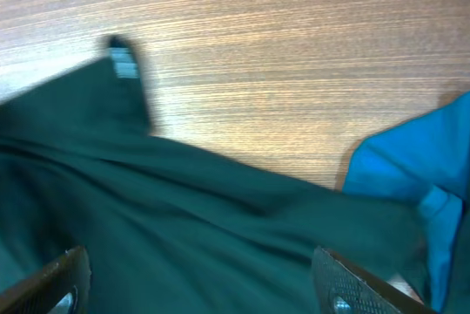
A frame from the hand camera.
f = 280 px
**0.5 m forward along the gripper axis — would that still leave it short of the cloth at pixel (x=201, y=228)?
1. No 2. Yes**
1

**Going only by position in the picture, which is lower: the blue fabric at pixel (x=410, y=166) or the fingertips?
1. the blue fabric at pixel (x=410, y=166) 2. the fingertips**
2

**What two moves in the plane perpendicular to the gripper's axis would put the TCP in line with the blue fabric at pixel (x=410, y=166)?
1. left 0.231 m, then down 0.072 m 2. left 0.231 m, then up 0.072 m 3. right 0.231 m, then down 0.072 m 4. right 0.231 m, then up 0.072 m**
3

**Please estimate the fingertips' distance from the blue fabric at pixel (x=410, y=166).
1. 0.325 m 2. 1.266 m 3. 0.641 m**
1

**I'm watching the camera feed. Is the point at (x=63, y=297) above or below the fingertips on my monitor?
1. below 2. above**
1

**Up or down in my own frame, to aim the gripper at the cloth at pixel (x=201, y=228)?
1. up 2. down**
2

